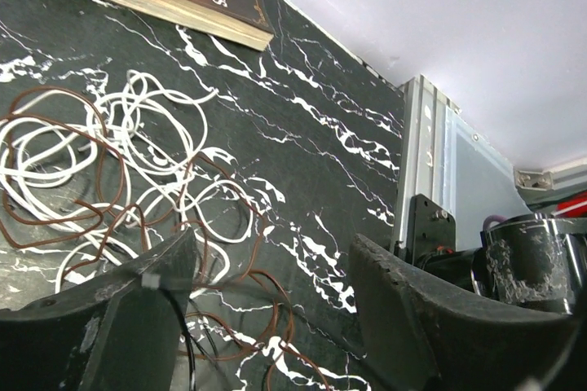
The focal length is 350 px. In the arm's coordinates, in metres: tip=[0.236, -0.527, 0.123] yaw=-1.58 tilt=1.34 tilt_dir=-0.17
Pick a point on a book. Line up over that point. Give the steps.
Book: at (231, 19)
Spot straight below the gripper: (184, 279)
Error right in the picture ~ 0.009 m
Error up in the picture ~ 0.215 m
Picture right, in the arm's axes = (cos(yaw), sin(yaw)) = (cos(-1.58), sin(-1.58)) = (-0.009, -1.000)
Picture up, in the arm's axes = (-sin(yaw), cos(yaw)) = (1.000, -0.009)
Move = error right * picture right + error up * picture up = 0.009 * (-0.009, -1.000) + 0.215 * (1.000, -0.009) = (0.215, -0.011) m
Goal = tip + move = (0.236, -0.527) + (0.215, -0.011) = (0.451, -0.538) m
Length of the move = sqrt(0.215**2 + (-0.011)**2) = 0.215 m
Already lined up (within 0.02 m)? 0.215 >= 0.02, so no
